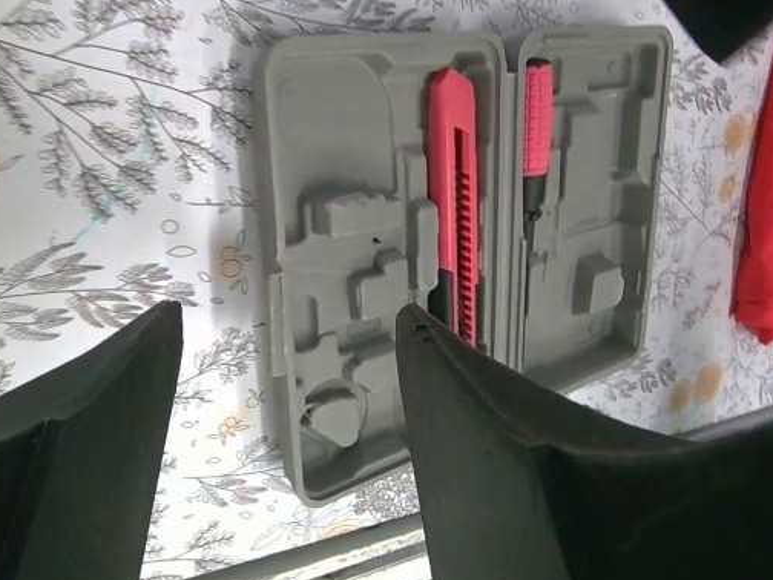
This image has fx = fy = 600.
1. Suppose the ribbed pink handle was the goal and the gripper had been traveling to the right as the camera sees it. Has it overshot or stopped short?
Stopped short.
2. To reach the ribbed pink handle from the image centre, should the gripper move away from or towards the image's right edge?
Towards.
